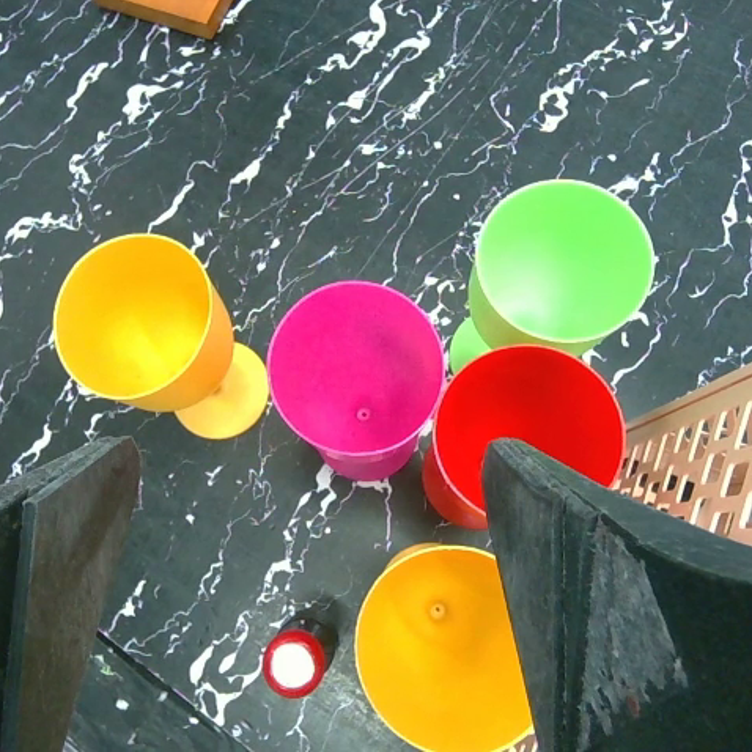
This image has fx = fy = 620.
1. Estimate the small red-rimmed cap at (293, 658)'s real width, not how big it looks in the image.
That'd be about 1.3 inches.
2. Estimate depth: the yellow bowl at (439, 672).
The camera is 12.5 inches from the yellow bowl at (439, 672).
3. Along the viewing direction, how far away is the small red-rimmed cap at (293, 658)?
Roughly 13.4 inches.
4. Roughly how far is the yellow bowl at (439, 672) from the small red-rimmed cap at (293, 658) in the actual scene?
Roughly 3.2 inches in a straight line.
